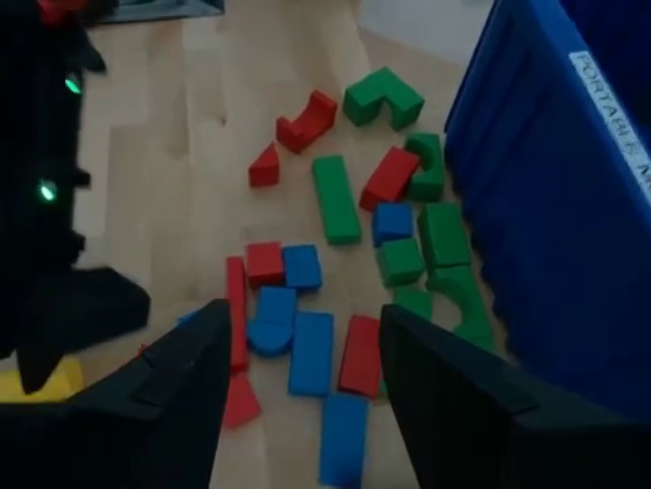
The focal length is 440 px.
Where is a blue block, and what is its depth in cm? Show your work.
Position in the image: (312, 325)
Edge pixels: (308, 395), (315, 313)
Size in the image = √((315 - 308)² + (395 - 313)²) = 82 px
True size ≈ 6.2 cm
Depth = focal length × true size / size in the image = 440 × 6.2 / 82 = 33.3 cm
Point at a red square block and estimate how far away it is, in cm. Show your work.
Position in the image: (262, 251)
Edge pixels: (262, 244), (267, 284)
Size in the image = √((267 - 262)² + (284 - 244)²) = 40 px
True size ≈ 3.5 cm
Depth = focal length × true size / size in the image = 440 × 3.5 / 40 = 38.5 cm
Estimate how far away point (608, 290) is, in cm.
23.3
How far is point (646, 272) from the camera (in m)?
0.203
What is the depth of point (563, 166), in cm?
25.4
